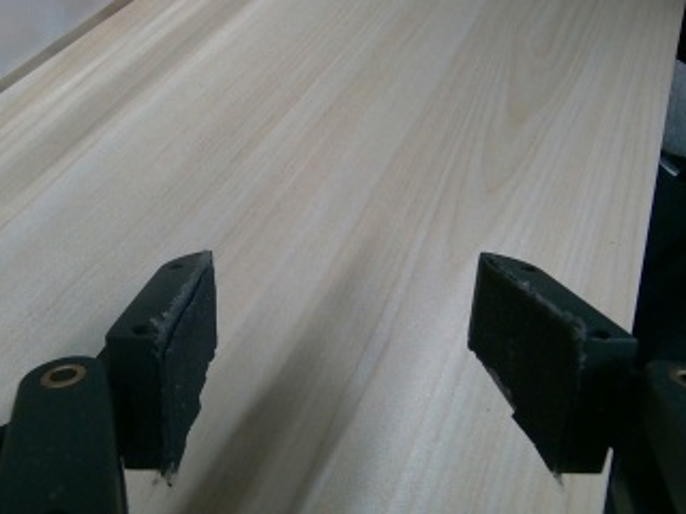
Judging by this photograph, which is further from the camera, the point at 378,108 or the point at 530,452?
the point at 378,108

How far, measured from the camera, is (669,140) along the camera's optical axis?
4.157 ft

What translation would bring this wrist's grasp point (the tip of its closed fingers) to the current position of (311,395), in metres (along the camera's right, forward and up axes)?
(-0.009, 0.017, -0.031)

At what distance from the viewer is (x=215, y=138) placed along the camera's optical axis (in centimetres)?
15.5

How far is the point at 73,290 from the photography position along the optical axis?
121 millimetres

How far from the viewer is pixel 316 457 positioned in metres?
0.124

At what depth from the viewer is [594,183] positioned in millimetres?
204

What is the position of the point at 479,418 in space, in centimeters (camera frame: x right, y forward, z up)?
(4.1, 14.3, -4.9)

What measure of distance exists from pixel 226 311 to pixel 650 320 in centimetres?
23.1

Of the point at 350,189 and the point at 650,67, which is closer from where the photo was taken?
the point at 350,189

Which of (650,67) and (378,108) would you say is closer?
(378,108)

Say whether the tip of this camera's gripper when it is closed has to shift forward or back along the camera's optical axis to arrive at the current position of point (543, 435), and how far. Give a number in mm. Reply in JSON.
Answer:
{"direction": "back", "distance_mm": 34}

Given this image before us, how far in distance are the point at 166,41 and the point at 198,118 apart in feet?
0.119

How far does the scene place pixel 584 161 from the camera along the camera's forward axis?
0.208 m

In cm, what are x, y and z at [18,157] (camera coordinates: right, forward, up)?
(-9.7, 13.0, 3.0)

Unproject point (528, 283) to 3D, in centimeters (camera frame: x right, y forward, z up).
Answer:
(3.3, 8.7, -0.5)

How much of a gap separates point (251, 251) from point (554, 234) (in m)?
0.117

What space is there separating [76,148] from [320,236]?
0.266 ft

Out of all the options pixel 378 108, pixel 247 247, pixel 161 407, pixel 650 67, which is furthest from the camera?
pixel 650 67

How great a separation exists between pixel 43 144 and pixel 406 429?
13.8 centimetres

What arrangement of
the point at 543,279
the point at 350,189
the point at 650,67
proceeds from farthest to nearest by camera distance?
the point at 650,67, the point at 350,189, the point at 543,279

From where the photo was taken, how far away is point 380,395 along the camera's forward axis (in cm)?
13.7

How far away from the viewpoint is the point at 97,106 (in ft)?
0.477

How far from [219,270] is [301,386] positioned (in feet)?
0.135

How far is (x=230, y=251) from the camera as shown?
0.459 ft

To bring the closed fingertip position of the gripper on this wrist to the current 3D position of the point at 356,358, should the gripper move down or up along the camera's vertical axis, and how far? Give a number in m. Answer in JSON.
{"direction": "down", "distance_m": 0.023}

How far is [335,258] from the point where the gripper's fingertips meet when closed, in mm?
37
